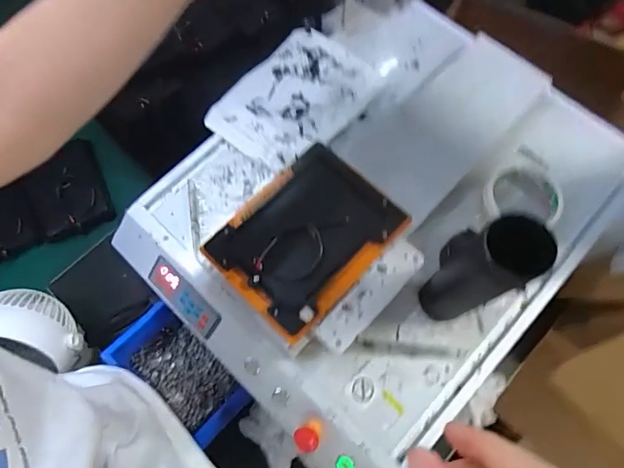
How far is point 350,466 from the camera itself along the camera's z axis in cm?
49.0

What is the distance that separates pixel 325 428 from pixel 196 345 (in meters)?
0.259

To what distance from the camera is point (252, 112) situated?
0.635 metres

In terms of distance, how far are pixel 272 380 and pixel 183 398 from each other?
19.1 cm

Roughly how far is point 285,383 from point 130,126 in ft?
1.683

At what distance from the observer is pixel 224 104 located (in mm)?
634

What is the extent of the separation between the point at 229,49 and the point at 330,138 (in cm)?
24.9

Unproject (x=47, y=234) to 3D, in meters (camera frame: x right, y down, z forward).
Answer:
(-0.447, 0.002, 0.742)

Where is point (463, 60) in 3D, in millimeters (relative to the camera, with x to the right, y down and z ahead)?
(209, -239, 618)

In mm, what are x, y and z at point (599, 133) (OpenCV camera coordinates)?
(400, -139, 627)

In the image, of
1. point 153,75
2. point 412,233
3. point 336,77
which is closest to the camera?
point 412,233

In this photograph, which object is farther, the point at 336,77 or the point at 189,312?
the point at 336,77

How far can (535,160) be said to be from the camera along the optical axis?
1.931ft

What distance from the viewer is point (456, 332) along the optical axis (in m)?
0.523

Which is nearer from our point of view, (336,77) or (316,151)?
(316,151)

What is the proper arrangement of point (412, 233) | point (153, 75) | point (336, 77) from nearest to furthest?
point (412, 233) → point (336, 77) → point (153, 75)

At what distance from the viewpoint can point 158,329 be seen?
2.167 ft

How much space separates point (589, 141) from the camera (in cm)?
61.6

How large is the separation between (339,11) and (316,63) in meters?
0.088

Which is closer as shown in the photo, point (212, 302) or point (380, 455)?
point (380, 455)

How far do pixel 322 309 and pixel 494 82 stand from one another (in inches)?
15.58

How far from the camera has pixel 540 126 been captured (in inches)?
23.83

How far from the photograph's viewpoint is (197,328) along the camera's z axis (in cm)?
55.5
